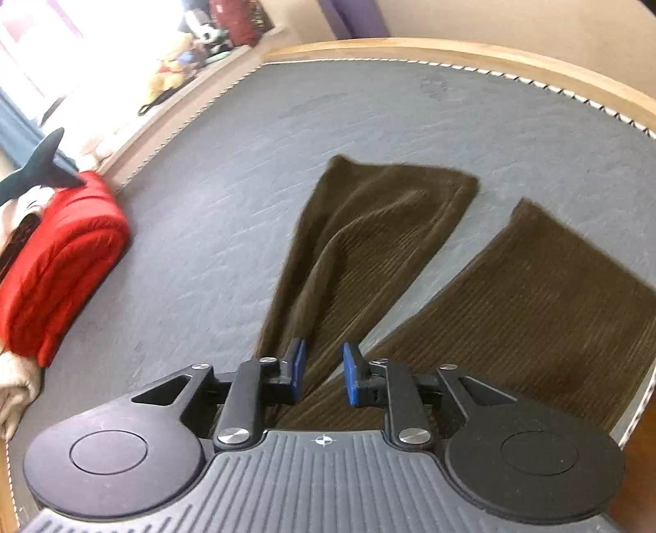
[request] Distance from the pants at (369,245) to point (383,85)? Reply in plain English.
[reply] approx 535 millimeters
[request] closer one? point (383,85) / point (147,328)
Reply in plain English.
[reply] That's point (147,328).
[request] Give me the range from the camera to the pants at (369,245). Reply in plain English.
[reply] Around 374 millimeters.
[request] How far is point (140,94) from where the picture was taken? Reply in plain English.
[reply] The camera is 1131 millimeters from point (140,94).
[request] Out of point (501,165) and point (577,288), which is closer in? Reply in plain English.
[reply] The nearer one is point (577,288).
[request] Based on this photo, what's the distance between point (501,165) and point (577,288)? Reply in plain English.
[reply] Close to 245 millimeters.
[request] In this picture, how far from the camera is point (475,119)? Reply in plain English.
[reply] Somewhere near 468 millimeters.
[request] distance from camera to point (524,65)? Reply in plain English.
[reply] The depth is 439 millimeters.
